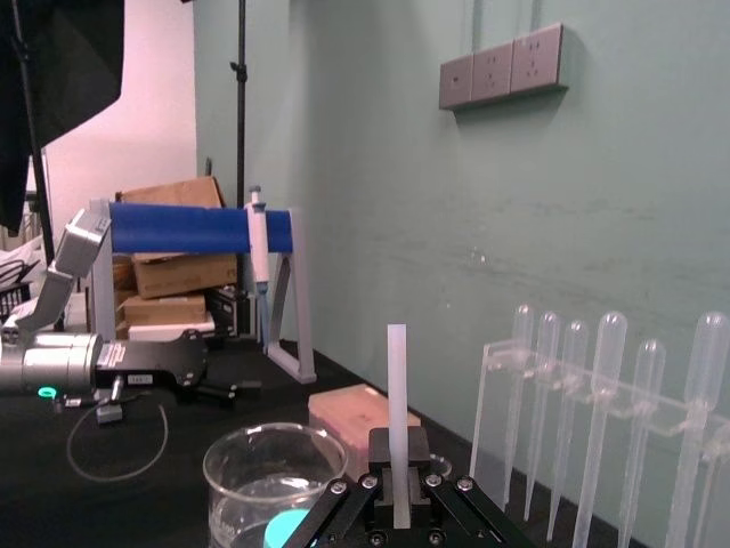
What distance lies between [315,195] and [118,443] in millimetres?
1011

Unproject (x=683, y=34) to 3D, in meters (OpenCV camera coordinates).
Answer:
(0.405, -0.317, 0.574)

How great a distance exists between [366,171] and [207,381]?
0.853m

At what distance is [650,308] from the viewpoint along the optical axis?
62.6 centimetres

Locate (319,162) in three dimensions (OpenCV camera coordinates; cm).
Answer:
(-15.1, -36.2, 137.2)

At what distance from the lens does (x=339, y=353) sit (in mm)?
1349

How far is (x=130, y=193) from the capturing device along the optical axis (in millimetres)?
1769

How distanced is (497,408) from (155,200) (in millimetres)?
1762

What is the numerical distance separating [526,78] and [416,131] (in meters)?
0.313

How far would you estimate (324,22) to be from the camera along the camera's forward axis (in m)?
1.297

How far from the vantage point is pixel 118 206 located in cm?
58.6

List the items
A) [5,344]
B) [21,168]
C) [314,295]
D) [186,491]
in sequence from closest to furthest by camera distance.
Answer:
1. [5,344]
2. [186,491]
3. [21,168]
4. [314,295]

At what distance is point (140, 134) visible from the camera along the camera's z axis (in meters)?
2.375

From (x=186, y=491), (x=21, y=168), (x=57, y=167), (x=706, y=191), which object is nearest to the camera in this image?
(x=186, y=491)

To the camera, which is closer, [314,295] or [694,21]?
[694,21]

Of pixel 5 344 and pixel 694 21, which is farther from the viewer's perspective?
pixel 694 21

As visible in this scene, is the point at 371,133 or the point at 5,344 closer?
the point at 5,344

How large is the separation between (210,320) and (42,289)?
1.544 m

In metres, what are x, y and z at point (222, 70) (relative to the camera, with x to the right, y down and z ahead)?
(-0.685, -0.987, 2.085)

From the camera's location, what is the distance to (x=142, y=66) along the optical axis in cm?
233.0

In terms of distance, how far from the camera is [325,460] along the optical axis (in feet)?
1.066

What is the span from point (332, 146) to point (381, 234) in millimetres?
346

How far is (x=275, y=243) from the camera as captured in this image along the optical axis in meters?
0.717
